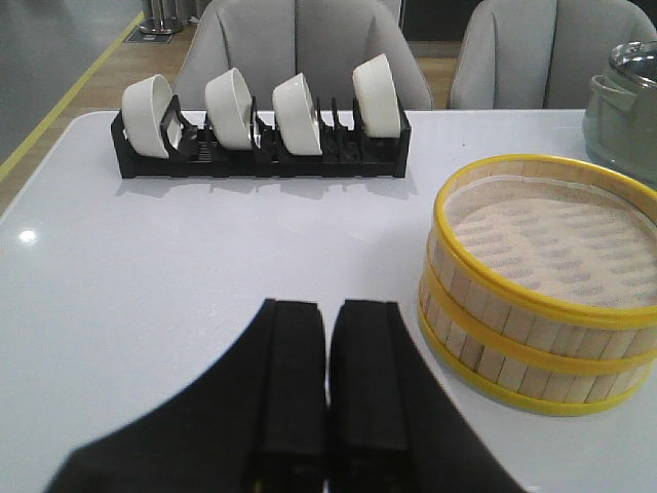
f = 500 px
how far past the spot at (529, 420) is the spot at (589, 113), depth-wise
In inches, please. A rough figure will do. around 14 inches
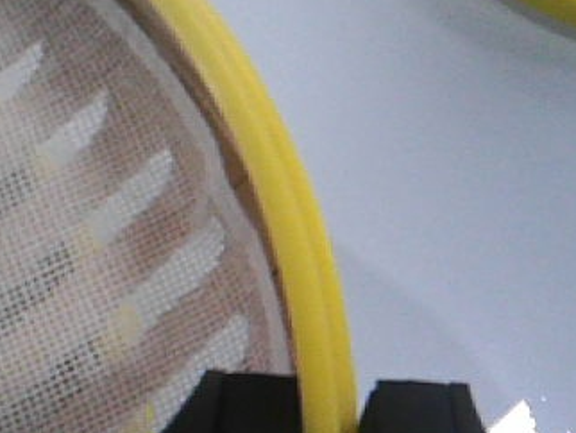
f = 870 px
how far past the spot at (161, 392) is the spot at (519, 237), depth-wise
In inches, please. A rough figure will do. around 5 inches
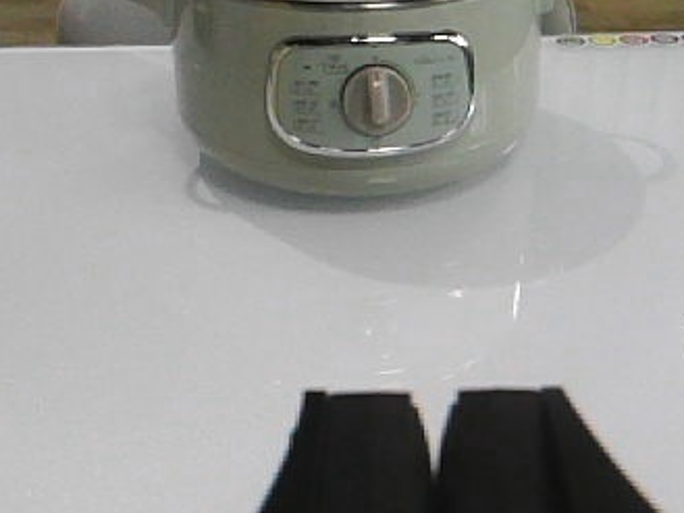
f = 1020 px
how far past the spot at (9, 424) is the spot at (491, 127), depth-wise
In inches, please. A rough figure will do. around 5 inches
